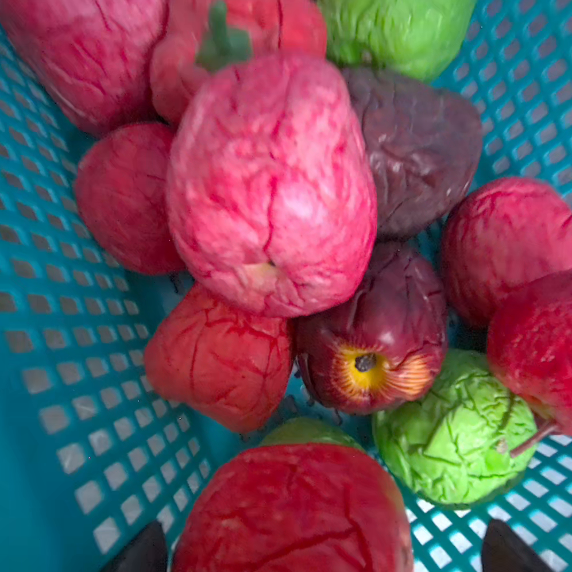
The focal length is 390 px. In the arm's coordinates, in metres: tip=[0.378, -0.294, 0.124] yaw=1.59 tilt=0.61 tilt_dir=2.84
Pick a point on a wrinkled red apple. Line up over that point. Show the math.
Wrinkled red apple: at (289, 557)
Going straight down, the gripper lands at: (329, 542)
Offset right in the image ≈ -0.011 m
Offset up in the image ≈ 0.001 m
Image right, in the arm's axes = (cos(yaw), sin(yaw)) = (cos(1.59), sin(1.59)) = (-0.019, 1.000)
Image up, in the arm's axes = (-sin(yaw), cos(yaw)) = (-1.000, -0.019)
Move = offset right × image right + offset up × image up = -0.011 × (-0.019, 1.000) + 0.001 × (-1.000, -0.019) = (-0.001, -0.011) m
Goal = tip + move = (0.378, -0.294) + (-0.001, -0.011) = (0.377, -0.305) m
Length of the move = √((-0.001)² + (-0.011)²) = 0.011 m
Lined up to begin with (within 0.02 m)? 0.011 < 0.02, so yes
